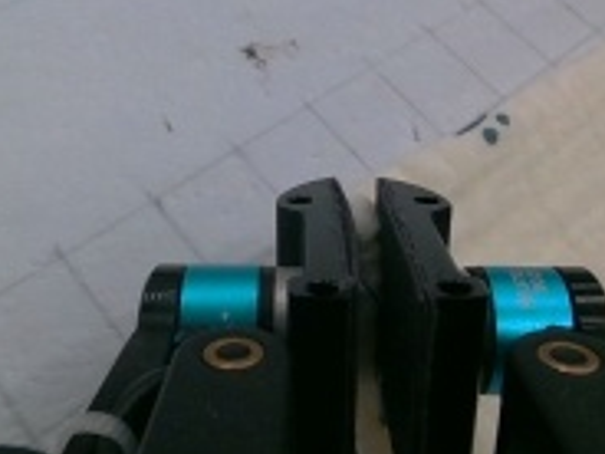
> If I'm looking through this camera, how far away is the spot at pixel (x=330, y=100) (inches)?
6.0 in
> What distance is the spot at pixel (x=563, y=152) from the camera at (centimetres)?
14.9 cm
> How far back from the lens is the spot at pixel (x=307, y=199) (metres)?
0.098 m
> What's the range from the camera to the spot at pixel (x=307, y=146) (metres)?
0.146 m
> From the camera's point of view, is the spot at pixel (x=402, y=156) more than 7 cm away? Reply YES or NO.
YES
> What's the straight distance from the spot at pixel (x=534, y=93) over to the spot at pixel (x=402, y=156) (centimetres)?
3.4 cm
